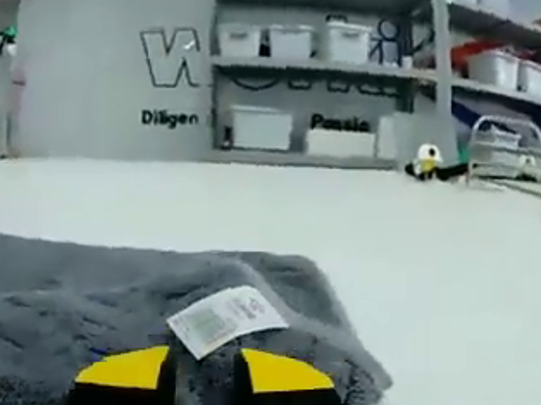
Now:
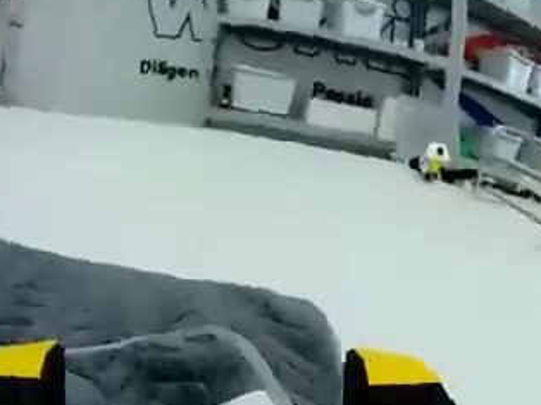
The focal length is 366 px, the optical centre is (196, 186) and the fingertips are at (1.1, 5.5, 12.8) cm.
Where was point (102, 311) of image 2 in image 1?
[121, 272]
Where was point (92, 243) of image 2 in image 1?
[109, 240]
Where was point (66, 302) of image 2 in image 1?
[89, 270]
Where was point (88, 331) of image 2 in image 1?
[110, 282]
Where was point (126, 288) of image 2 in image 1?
[141, 259]
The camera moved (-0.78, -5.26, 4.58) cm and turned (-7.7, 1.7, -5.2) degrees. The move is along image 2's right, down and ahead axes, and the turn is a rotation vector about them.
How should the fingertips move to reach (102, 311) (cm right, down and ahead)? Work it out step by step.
Match in image 1: (121, 272)
Lens distortion: small
Corrected for the turn = (121, 272) rotated by (7.7, -1.7, 5.2) degrees = (106, 214)
Disparity in y = 214 - 311 = -97 px
Pixels from centre = 214 - 186 = 28 px
Depth = (focal length * move down - pixels from centre * move ahead) / disparity = (366 * (-5.26) - 28 * 4.58) / (-97) = (-1925.16 - 128.24) / (-97) = -2053.4 / (-97) = 21.2 cm
Right of the camera ~ -5.8 cm
Down from the camera ~ 7.7 cm
Offset = (right, down, depth) - fingertips = (-5.8, 7.7, 21.2) - (1.1, 5.5, 12.8) = (-6.9, 2.2, 8.4) cm
Would closing now pinch that exact spot? no
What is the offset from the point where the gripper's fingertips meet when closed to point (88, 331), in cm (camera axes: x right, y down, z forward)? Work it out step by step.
Match in image 1: (110, 282)
Lens distortion: too large to triangulate
Estimated depth ~ 18.4 cm
Right of the camera ~ -6.0 cm
Down from the camera ~ 8.0 cm
Offset = (right, down, depth) - fingertips = (-6.0, 8.0, 18.4) - (1.1, 5.5, 12.8) = (-7.1, 2.5, 5.6) cm
Would closing now pinch that exact spot? no
